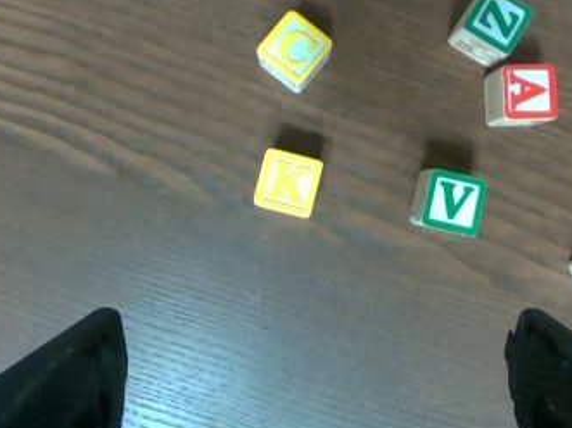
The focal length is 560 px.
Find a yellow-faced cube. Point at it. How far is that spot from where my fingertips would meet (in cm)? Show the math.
Where the fingertips would meet: at (308, 342), depth ≈ 9.5 cm
Yellow-faced cube: at (296, 49), depth ≈ 29.5 cm
Forward = object depth - fingertip depth = 29.5 - 9.5 = 20.0 cm
Right of the fingertips ≈ -0.8 cm
Down from the fingertips ≈ -8.3 cm
Total distance = √(forward² + right² + down²) = √(20.0² + (-0.8)² + (-8.3)²) = 21.7 cm
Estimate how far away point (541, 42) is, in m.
0.332
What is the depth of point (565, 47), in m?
0.333
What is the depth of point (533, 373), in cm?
8.6
